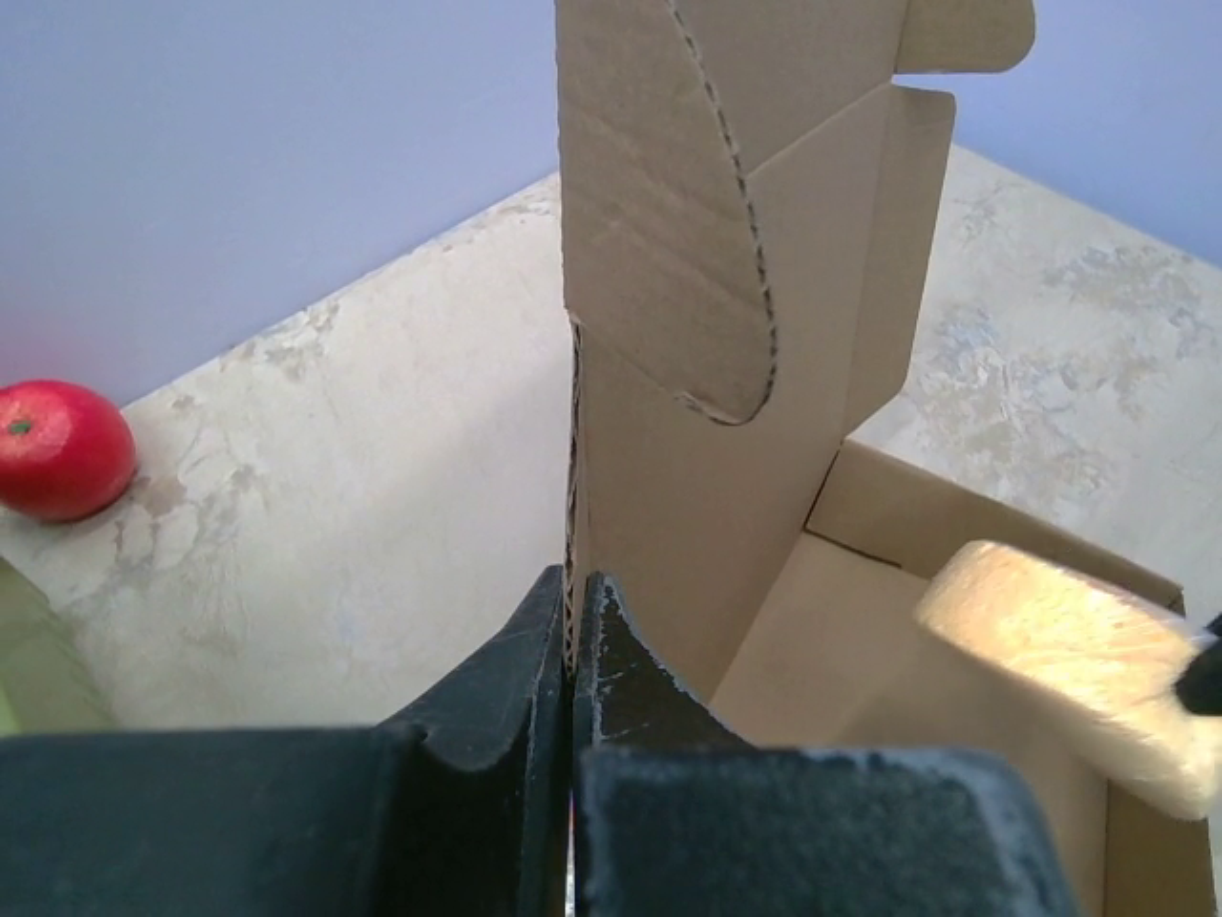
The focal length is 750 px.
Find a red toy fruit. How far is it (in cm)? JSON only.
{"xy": [65, 440], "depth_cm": 39.6}
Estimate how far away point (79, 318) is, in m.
0.432
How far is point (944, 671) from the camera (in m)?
0.368
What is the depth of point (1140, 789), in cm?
22.8
